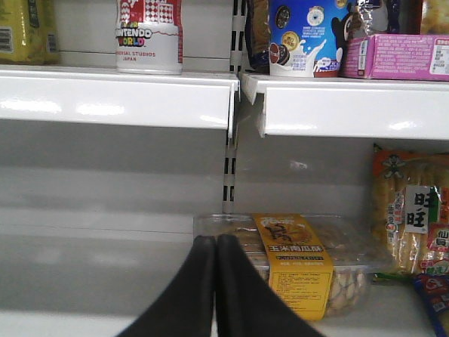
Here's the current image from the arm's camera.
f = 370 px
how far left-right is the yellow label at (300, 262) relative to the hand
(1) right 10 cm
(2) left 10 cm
1
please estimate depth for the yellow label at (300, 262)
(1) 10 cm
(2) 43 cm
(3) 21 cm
2
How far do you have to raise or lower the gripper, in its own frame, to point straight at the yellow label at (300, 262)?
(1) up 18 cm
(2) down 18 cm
2
